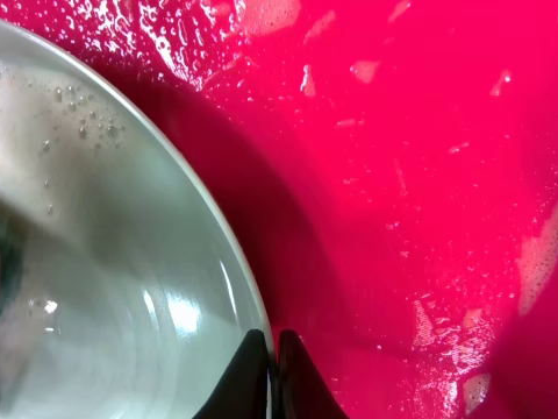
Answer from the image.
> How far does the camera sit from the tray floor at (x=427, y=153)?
8.7 centimetres.
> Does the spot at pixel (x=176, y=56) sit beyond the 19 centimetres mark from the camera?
No.
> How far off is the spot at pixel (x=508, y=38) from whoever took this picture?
7.8 centimetres.
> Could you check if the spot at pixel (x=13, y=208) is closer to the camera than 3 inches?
No.
